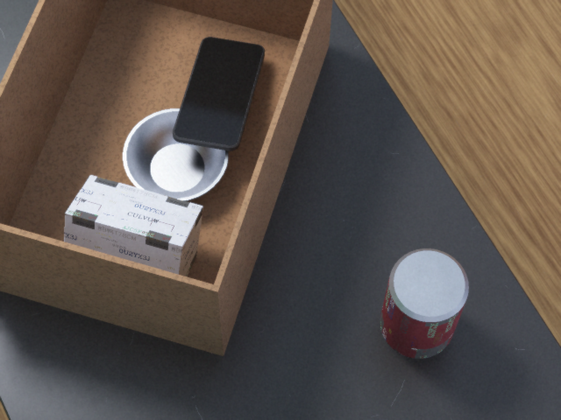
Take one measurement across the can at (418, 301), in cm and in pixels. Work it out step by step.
Real span: about 7.1 cm
Opposite edges: (386, 291), (459, 315)
Span in the image = sqrt((459 - 386)^2 + (315 - 291)^2) = 77 px
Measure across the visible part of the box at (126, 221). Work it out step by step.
Real span: about 13.2 cm
Opposite edges: (70, 205), (198, 242)
Span in the image = sqrt((198 - 70)^2 + (242 - 205)^2) = 133 px
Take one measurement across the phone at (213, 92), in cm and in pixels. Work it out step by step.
Real span: about 7.0 cm
Opposite edges: (188, 85), (250, 102)
Span in the image = sqrt((250 - 188)^2 + (102 - 85)^2) = 64 px
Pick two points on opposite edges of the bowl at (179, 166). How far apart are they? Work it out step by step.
Real span: about 10.3 cm
Opposite edges: (134, 127), (207, 191)
Span in the image = sqrt((207 - 134)^2 + (191 - 127)^2) = 97 px
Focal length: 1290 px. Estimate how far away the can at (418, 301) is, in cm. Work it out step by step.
Depth = focal length * real span / span in the image = 1290 * 7.1 / 77 = 118.9 cm
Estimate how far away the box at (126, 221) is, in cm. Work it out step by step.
Depth = focal length * real span / span in the image = 1290 * 13.2 / 133 = 128.0 cm
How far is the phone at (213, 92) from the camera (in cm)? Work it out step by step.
Depth = focal length * real span / span in the image = 1290 * 7.0 / 64 = 141.1 cm
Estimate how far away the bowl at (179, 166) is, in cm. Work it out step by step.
Depth = focal length * real span / span in the image = 1290 * 10.3 / 97 = 137.0 cm
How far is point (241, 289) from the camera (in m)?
1.267
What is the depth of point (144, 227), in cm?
123.6
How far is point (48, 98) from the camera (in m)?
1.341
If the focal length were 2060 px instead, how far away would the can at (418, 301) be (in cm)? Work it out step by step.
Depth = focal length * real span / span in the image = 2060 * 7.1 / 77 = 189.9 cm
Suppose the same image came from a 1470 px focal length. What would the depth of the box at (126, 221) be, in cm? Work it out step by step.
Depth = focal length * real span / span in the image = 1470 * 13.2 / 133 = 145.9 cm
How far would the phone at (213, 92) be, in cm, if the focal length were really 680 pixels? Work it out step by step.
Depth = focal length * real span / span in the image = 680 * 7.0 / 64 = 74.4 cm
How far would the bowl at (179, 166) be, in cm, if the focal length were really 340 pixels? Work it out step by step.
Depth = focal length * real span / span in the image = 340 * 10.3 / 97 = 36.1 cm
